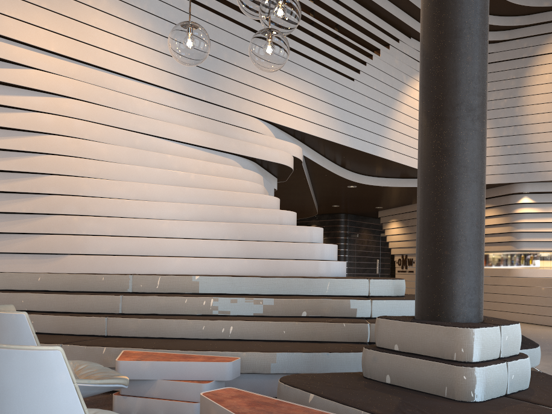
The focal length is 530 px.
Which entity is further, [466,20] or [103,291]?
[103,291]

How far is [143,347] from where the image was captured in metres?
3.93

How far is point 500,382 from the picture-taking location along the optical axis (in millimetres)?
2583

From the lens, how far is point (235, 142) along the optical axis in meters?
6.45

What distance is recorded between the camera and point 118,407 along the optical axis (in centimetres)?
338

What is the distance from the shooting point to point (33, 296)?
469 cm

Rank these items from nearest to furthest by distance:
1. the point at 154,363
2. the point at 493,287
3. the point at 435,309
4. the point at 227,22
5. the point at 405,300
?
the point at 435,309 < the point at 154,363 < the point at 405,300 < the point at 227,22 < the point at 493,287

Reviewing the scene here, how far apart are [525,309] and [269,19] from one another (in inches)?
394

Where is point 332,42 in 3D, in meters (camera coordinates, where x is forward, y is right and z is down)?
(8.18, 0.84, -2.40)

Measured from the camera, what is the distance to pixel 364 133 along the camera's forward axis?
868 cm

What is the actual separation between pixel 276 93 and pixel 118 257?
3319 millimetres

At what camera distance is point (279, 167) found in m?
7.27

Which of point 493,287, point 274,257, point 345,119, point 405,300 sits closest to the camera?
point 405,300

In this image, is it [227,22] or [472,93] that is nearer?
[472,93]

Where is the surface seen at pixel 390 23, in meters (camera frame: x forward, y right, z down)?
(9.56, 1.96, -3.12)

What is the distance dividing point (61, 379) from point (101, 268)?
11.8 ft

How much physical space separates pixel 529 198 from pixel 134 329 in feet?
28.2

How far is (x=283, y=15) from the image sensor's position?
2142mm

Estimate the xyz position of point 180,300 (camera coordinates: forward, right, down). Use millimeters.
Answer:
(4608, -837, 816)

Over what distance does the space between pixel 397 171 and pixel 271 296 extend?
19.9 feet

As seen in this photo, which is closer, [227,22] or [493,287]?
[227,22]

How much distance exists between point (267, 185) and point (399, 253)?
822cm

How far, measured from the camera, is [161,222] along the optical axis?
202 inches
